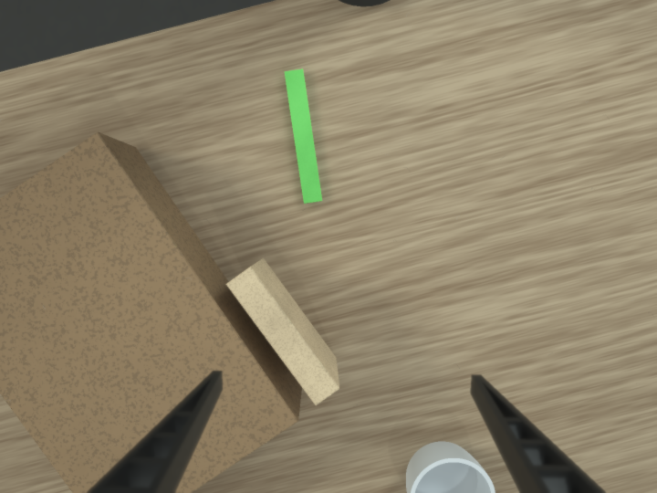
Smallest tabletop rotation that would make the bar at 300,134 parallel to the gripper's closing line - 81 degrees
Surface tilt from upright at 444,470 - 90 degrees
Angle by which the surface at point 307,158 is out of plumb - 90 degrees
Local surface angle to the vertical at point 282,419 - 90 degrees
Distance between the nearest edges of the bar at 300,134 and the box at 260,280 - 5 cm
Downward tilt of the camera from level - 87 degrees
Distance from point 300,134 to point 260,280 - 13 cm
